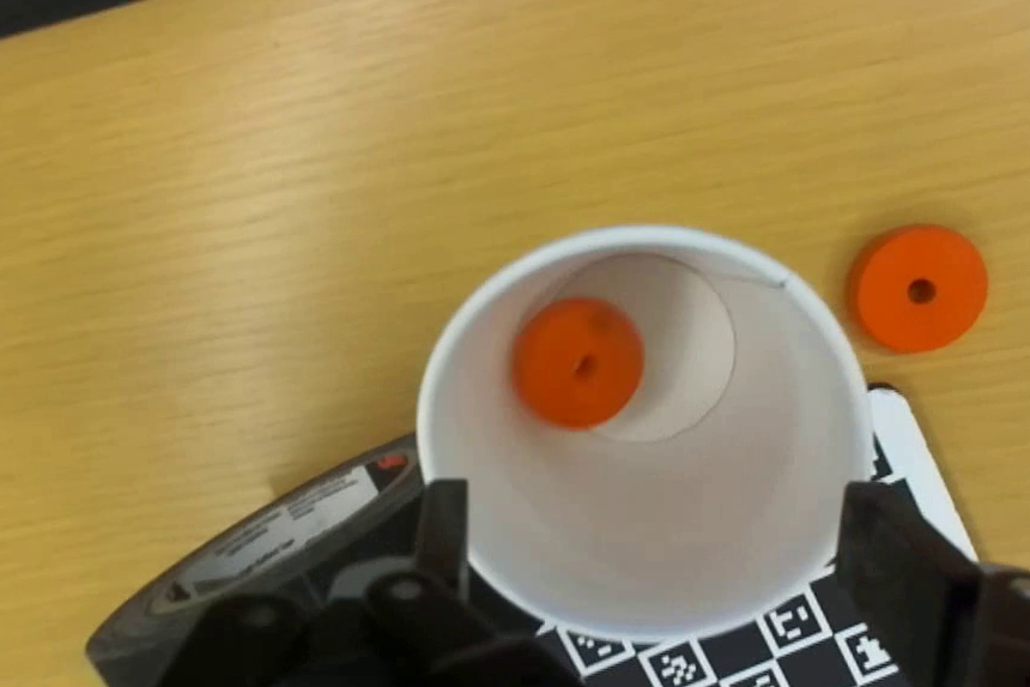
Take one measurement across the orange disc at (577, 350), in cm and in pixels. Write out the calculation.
Physical size: about 3.8 cm
Edge pixels: (577, 297), (577, 429)
Size in the image = 429 - 297 = 132 px
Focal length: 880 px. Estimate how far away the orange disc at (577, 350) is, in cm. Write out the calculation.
Distance = focal length * physical size / size in the image = 880 * 3.8 / 132 = 25.3 cm
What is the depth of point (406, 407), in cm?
29.4
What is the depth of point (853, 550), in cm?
15.8
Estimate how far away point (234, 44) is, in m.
0.272
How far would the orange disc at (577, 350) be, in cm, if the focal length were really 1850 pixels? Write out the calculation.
Distance = focal length * physical size / size in the image = 1850 * 3.8 / 132 = 53.3 cm
